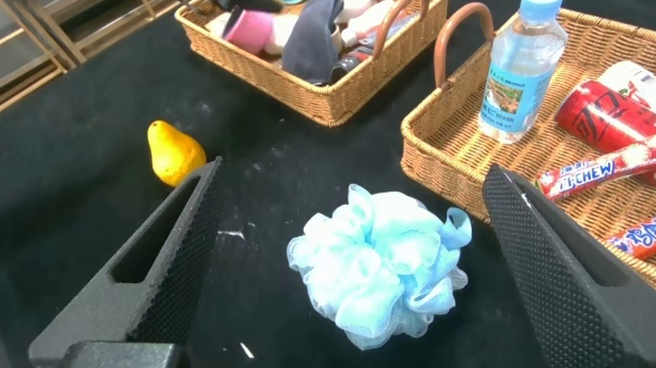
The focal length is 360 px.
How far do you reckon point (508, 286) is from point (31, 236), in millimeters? 604 mm
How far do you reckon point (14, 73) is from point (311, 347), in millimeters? 2591 mm
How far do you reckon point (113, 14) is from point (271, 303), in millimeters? 2558 mm
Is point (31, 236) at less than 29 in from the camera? yes
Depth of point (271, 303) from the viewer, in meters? 0.372 m
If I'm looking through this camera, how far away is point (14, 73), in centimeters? 203.5 cm
